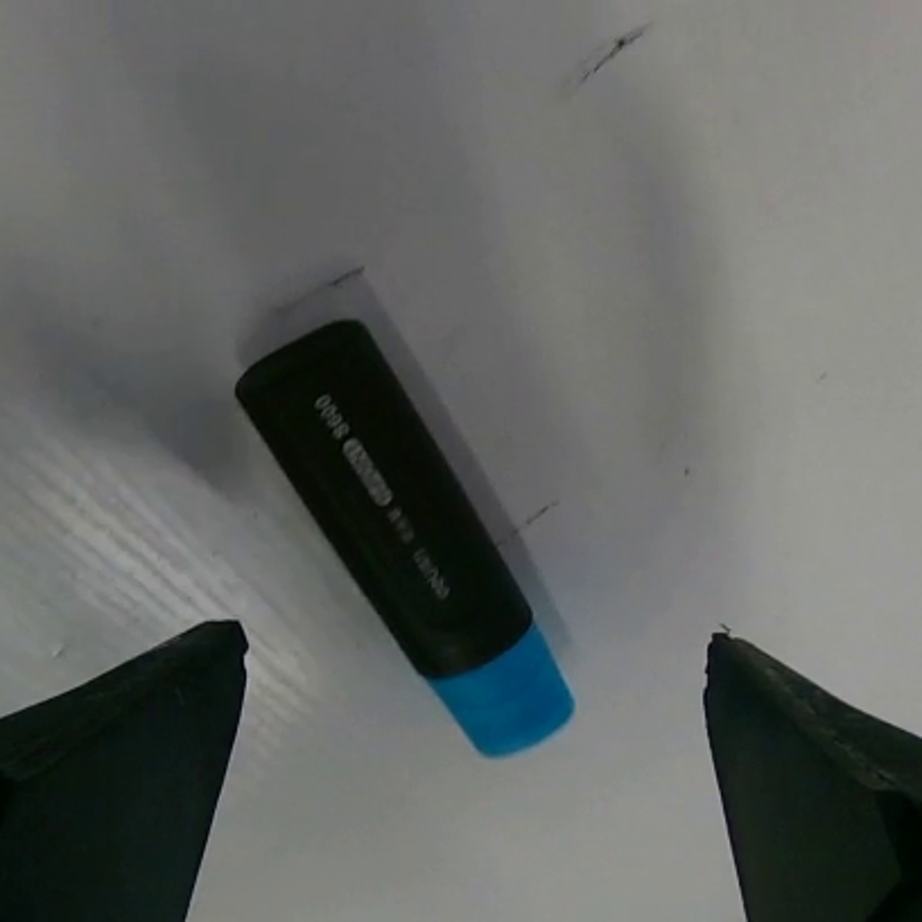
Determine the left-right offset of the blue-capped marker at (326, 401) from the fingertips. (Unit: cm) Answer in a sentence.
Laterally, the blue-capped marker lies away from the gripper tips by 2.3 cm to the left.

how much further forward from fingertips to the blue-capped marker
(Unit: cm) Answer in a sentence.
Depth-wise, along the approach, the blue-capped marker lies in front of the fingers by 2.7 cm.

